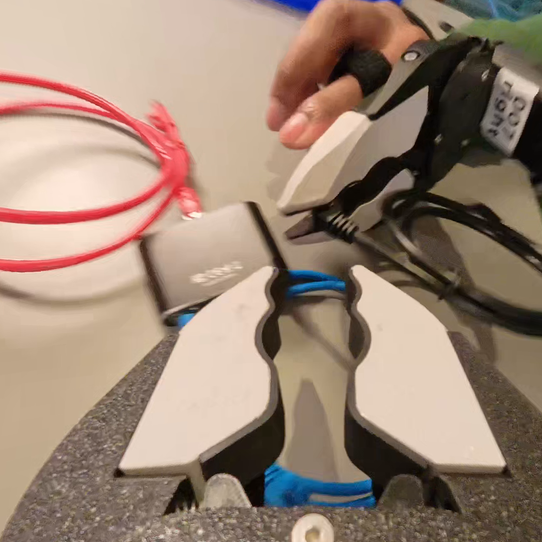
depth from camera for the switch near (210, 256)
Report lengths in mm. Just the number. 200
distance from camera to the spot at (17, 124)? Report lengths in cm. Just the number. 26.0
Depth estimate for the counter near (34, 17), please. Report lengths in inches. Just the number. 12.6
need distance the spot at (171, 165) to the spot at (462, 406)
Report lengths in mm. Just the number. 213
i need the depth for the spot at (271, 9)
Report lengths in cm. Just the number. 41.8
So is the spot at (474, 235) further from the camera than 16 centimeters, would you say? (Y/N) Y
